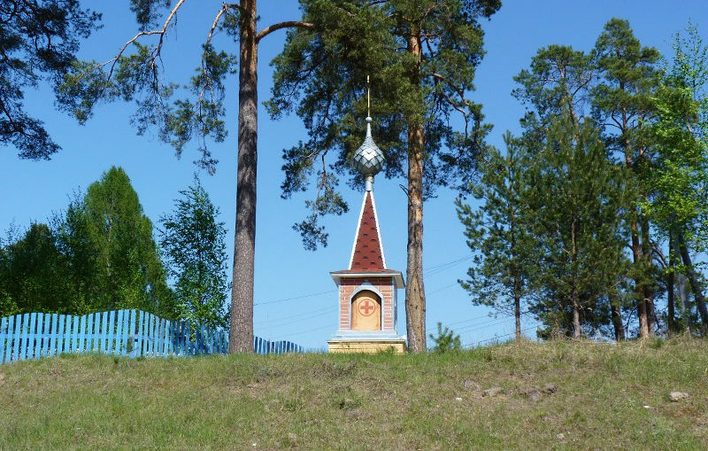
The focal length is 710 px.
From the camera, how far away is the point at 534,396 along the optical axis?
10000 mm

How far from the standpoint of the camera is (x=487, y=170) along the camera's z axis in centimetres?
1998

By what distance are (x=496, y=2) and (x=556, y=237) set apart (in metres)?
6.81

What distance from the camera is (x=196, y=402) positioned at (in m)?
10.1

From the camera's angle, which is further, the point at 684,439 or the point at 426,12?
the point at 426,12

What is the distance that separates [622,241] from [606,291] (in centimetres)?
155

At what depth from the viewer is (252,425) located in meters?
9.20

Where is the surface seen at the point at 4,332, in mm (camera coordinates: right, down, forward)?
(-7208, 2211, 14633)

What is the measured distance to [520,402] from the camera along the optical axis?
9.87 meters

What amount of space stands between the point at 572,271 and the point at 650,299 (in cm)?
508

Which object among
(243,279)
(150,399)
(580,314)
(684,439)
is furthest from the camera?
(580,314)

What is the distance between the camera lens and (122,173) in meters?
31.0

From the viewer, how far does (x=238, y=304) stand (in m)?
14.3

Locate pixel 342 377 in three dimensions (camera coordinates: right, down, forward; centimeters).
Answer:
(-17, 239, 1115)

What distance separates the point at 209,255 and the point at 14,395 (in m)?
10.7

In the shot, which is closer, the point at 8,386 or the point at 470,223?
the point at 8,386

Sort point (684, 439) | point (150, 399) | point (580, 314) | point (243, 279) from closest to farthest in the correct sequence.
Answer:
point (684, 439), point (150, 399), point (243, 279), point (580, 314)

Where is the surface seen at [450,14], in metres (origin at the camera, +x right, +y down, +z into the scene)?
(2.48, -5.39, 18.14)

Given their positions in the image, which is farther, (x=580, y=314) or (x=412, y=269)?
(x=580, y=314)

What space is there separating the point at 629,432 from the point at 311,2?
1401 centimetres

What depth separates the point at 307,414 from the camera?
9.62 meters

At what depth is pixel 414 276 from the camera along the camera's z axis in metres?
16.8

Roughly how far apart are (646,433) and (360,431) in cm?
349
